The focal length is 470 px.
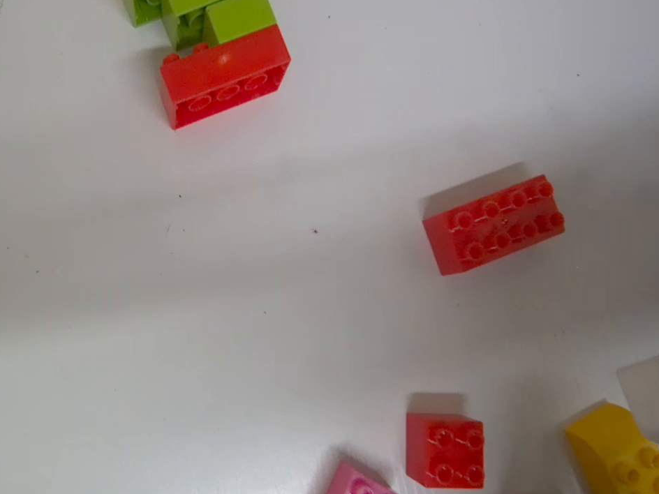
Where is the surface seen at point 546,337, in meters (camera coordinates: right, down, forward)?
(0.117, 0.050, 0.305)

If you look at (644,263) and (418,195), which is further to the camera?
(644,263)

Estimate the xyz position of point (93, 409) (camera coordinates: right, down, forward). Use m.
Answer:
(-0.121, 0.079, 0.216)

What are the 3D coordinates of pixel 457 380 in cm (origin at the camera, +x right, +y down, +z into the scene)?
(6.7, 7.1, 28.4)

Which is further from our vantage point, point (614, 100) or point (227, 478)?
point (614, 100)

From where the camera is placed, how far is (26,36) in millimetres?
231

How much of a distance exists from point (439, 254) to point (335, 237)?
59 millimetres

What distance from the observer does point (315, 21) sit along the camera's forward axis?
0.29 meters

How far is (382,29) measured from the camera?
299 mm

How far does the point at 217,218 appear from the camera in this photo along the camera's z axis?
0.25 m

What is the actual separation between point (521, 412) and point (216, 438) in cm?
17.2

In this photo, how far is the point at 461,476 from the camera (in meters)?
0.26

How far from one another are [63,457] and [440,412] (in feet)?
0.67

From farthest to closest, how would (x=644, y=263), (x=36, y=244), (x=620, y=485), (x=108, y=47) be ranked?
1. (x=644, y=263)
2. (x=620, y=485)
3. (x=108, y=47)
4. (x=36, y=244)

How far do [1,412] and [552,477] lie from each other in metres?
0.30

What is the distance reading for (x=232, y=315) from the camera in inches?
9.72

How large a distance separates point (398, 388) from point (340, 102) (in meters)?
0.15

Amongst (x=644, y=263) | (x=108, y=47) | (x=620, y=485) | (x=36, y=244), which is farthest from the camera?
(x=644, y=263)

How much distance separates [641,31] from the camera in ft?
1.16

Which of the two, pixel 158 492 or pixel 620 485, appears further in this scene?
pixel 620 485

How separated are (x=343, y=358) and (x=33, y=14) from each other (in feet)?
0.81

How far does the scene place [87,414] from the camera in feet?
0.70

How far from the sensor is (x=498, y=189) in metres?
0.31
